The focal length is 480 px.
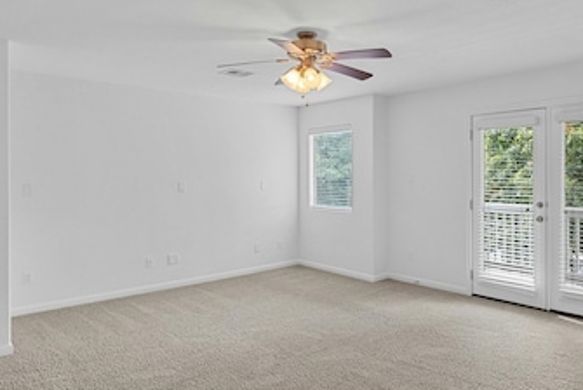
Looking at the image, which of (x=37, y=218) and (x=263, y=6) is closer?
(x=263, y=6)

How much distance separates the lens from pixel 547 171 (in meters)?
4.66

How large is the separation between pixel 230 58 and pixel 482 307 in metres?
3.60

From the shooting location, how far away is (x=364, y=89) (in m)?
5.84

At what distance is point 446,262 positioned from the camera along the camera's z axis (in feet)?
18.7

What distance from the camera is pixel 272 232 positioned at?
7119 mm

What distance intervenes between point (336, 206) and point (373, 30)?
12.1 feet

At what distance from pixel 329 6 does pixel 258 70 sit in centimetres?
190

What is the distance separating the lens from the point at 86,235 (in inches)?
215

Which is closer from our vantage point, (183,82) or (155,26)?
(155,26)

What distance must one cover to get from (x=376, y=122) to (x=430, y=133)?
2.51 feet

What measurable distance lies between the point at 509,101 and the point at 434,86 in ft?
3.10

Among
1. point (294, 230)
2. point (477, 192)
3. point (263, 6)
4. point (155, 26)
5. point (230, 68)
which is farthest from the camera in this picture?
point (294, 230)

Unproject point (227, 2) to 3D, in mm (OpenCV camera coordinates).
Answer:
(-389, -1198, 2940)

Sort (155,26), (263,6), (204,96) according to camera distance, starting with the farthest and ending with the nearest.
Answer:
(204,96), (155,26), (263,6)

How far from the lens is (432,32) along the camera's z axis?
3.47 m

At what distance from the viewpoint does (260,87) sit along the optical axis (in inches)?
226

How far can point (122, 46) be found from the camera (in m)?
4.04

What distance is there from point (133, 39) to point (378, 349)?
3.18 m

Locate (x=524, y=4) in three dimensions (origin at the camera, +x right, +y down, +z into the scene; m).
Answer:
(1.49, -1.21, 2.89)

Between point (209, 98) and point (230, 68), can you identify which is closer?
point (230, 68)

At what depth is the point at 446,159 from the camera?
18.4ft

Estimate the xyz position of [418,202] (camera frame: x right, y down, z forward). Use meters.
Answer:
(1.64, 0.09, 5.99)
